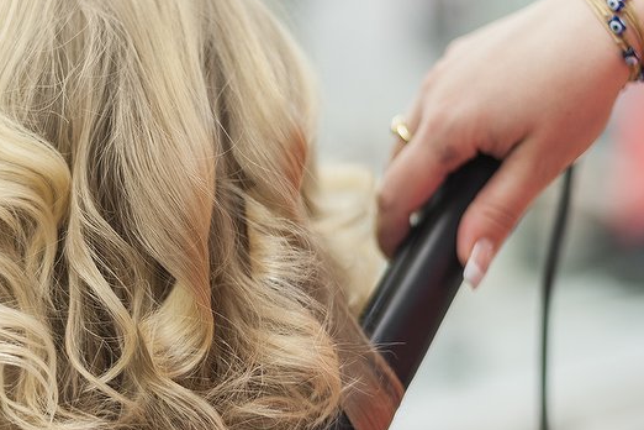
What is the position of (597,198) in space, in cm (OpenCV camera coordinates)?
(89, -5, 366)

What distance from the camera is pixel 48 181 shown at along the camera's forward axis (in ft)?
2.22

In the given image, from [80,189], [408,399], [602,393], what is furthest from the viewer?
[602,393]

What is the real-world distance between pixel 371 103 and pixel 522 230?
0.64 metres

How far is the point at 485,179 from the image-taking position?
784 millimetres

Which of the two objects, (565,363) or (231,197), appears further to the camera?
(565,363)

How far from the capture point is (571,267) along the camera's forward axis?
3749 millimetres

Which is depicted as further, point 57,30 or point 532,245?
point 532,245

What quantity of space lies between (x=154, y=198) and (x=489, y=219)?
23cm

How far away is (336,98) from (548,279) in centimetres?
208

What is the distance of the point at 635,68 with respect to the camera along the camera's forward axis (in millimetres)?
807

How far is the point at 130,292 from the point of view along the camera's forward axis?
2.28 feet

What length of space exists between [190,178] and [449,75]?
23 cm

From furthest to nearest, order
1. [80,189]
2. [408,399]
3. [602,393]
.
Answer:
[602,393] → [408,399] → [80,189]

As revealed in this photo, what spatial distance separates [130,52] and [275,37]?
132mm

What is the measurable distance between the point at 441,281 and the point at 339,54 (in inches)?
91.6

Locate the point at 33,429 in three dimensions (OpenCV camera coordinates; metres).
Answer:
(-0.18, 0.14, 0.67)

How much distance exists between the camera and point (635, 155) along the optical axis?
3675 mm

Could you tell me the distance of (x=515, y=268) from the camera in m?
3.32

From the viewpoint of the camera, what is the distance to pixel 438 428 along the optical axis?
2.49 meters

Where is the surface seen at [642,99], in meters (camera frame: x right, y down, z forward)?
(1.01, -0.36, 3.60)

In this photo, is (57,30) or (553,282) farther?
(553,282)

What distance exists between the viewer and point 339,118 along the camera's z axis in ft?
9.74
